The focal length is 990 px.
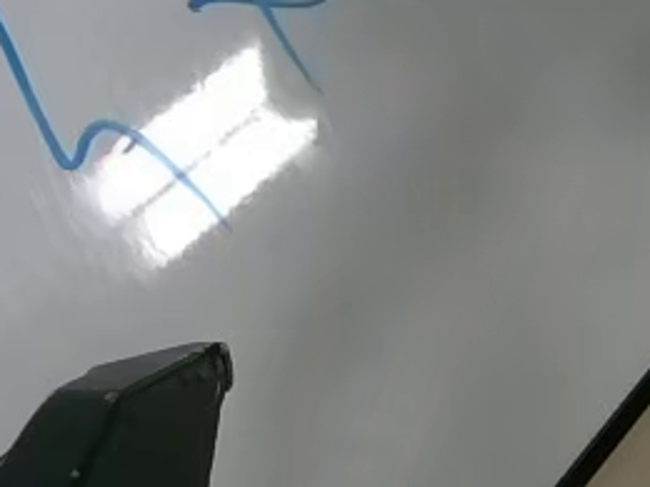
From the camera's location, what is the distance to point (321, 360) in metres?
0.171

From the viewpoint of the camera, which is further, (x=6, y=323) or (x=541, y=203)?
(x=541, y=203)

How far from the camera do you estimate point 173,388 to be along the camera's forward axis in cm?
9.1

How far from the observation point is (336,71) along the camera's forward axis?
18.4 cm

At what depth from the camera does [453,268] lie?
0.593 ft

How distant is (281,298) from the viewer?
172mm

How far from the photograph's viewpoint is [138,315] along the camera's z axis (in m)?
0.166

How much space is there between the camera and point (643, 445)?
179mm

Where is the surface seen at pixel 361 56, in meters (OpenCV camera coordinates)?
(0.007, -0.034, 0.186)

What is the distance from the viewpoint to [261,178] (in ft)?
0.576

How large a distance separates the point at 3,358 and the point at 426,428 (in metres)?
0.069

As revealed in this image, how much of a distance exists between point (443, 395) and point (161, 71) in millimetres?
74

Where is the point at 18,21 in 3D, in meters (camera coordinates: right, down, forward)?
(-0.049, -0.036, 0.171)

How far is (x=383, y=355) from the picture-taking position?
0.174 meters

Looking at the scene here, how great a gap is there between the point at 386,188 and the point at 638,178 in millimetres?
54

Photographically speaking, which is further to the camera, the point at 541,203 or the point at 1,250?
the point at 541,203

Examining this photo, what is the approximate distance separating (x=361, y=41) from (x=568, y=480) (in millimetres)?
90

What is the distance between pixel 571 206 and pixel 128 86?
84 millimetres

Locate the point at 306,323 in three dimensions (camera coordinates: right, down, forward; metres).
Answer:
(-0.003, 0.014, 0.172)
